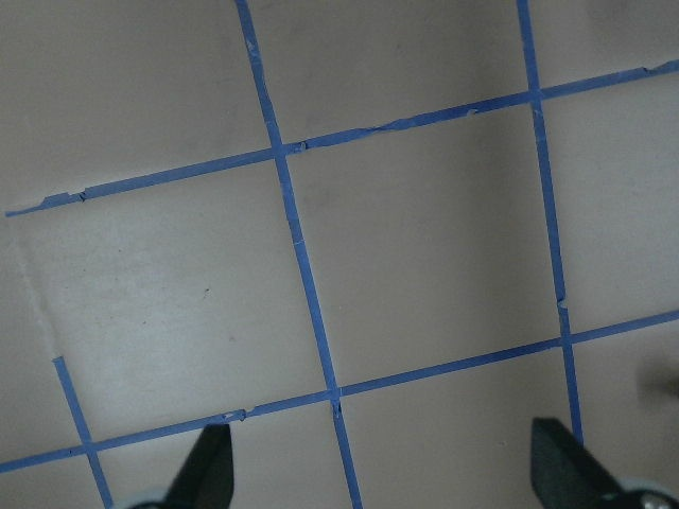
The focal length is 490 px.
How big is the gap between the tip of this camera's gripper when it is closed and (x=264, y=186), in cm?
32.5

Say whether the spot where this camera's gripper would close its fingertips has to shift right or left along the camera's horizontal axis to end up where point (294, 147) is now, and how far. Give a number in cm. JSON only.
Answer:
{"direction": "left", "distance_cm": 5.4}

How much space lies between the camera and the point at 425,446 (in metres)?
0.511

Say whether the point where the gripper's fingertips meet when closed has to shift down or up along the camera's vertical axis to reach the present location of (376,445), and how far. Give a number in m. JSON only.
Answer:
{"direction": "down", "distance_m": 0.139}

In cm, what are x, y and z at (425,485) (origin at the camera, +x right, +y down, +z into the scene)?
(8.9, 24.3, 51.9)

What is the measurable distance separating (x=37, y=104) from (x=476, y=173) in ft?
1.296

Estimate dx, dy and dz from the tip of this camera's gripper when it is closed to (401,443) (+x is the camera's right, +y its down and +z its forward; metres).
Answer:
(0.050, 0.137, 0.348)

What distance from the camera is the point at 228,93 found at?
17.08 inches

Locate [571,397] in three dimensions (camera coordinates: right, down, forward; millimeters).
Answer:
(237, 147, 509)

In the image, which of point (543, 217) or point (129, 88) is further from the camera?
point (543, 217)

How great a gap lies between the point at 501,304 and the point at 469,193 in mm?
115

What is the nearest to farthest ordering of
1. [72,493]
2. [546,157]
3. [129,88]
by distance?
[129,88]
[546,157]
[72,493]

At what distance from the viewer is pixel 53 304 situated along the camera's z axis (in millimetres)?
461

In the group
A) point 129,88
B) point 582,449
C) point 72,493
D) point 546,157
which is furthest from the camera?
point 72,493

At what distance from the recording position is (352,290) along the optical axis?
1.555 feet

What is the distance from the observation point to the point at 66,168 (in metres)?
0.438

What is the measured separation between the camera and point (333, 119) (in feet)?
1.453

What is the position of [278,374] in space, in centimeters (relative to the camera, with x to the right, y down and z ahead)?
(-6.2, 11.9, 48.6)

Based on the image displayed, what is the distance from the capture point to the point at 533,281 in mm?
483

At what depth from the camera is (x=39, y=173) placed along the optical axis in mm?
438

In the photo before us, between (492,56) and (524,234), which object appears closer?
(492,56)

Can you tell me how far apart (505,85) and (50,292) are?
459mm

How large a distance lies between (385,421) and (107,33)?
44.2cm

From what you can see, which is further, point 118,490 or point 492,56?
point 118,490

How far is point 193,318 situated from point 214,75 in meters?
0.223

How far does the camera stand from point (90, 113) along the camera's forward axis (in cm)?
43.1

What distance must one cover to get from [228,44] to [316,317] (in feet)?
0.850
